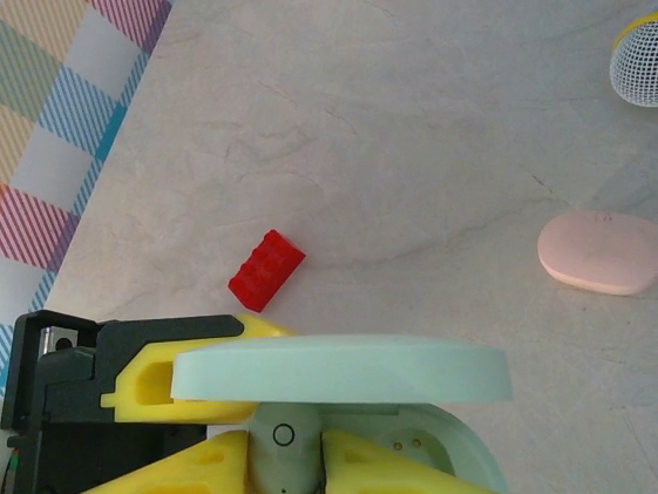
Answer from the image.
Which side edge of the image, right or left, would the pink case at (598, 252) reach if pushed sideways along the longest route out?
left
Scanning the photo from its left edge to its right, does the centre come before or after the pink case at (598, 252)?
before
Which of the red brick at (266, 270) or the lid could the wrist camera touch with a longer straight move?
the red brick
